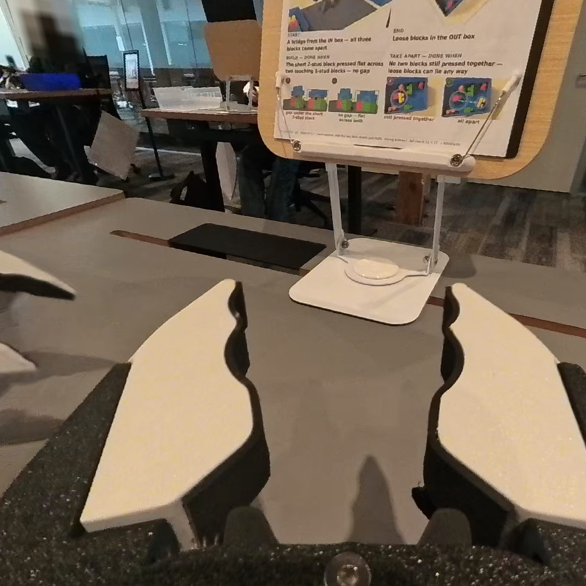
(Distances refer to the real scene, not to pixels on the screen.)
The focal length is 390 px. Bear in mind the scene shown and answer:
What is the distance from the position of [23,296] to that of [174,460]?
0.57 metres

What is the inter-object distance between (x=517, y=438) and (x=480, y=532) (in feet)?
0.06

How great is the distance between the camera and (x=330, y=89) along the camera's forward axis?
1.501 feet

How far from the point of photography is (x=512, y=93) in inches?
14.02

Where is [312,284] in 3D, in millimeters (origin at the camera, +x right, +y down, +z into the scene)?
(30, -10, 512)

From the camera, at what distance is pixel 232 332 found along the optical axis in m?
0.10

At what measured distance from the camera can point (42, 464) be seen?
72mm

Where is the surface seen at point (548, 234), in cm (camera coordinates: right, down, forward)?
(172.6, -38.8, 239.1)

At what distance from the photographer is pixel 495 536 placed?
5.9cm

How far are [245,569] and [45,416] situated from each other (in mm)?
366

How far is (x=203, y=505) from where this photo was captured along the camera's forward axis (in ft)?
0.21

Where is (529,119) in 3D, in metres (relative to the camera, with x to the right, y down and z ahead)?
(0.231, -0.167, 0.353)

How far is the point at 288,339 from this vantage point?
417 mm

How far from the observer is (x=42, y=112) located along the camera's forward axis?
135.02 inches

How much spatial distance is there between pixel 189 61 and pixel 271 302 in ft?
17.18

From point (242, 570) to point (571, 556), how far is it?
0.04m

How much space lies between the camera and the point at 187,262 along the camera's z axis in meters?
0.61

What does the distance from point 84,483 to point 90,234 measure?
742 mm
